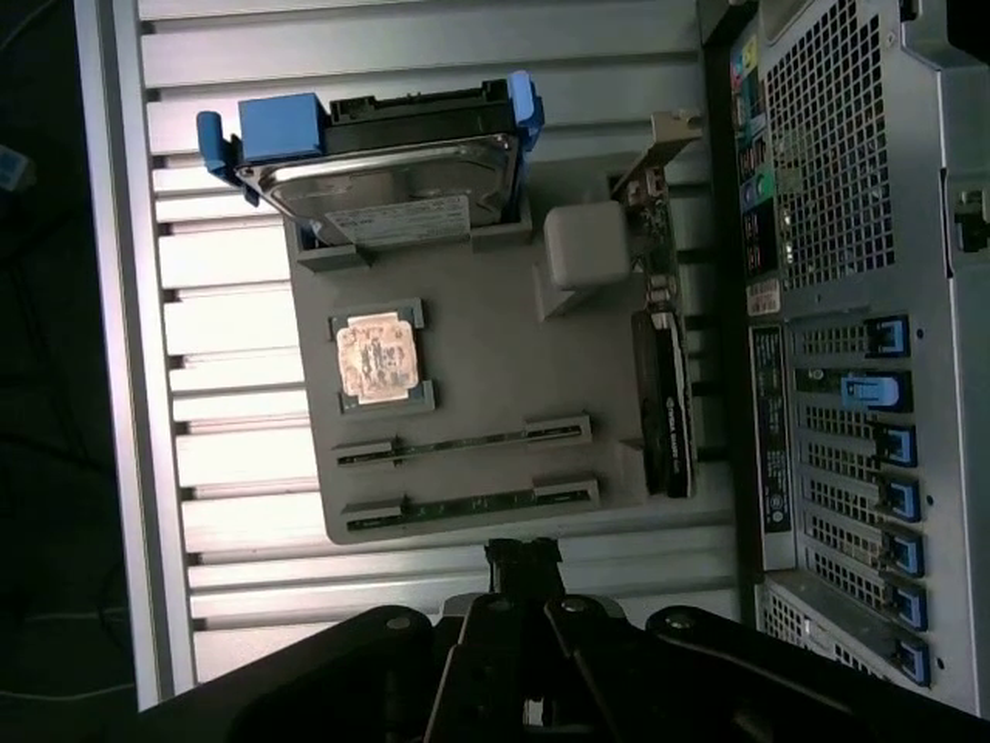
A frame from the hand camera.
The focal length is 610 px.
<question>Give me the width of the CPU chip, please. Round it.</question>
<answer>about 5cm</answer>
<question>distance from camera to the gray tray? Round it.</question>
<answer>about 36cm</answer>
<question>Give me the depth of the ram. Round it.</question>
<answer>about 35cm</answer>
